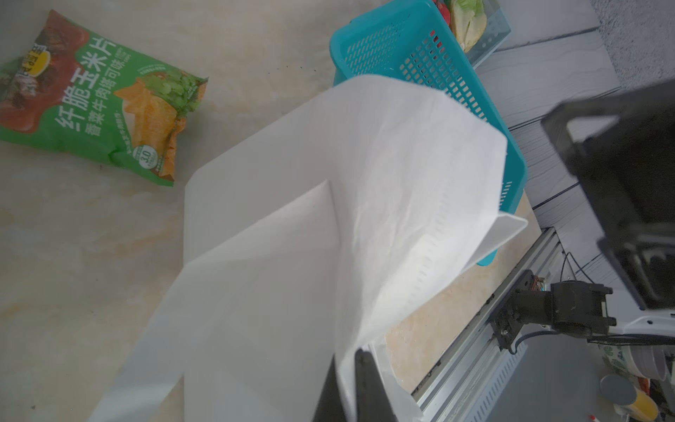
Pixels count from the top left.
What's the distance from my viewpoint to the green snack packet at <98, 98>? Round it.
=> ~21 cm.
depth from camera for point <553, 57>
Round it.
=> ~56 cm.
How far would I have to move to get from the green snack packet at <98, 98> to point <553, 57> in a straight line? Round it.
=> ~83 cm.
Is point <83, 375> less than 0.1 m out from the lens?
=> Nope.
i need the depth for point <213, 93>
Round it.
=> ~30 cm.
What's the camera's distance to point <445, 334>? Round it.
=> ~41 cm.
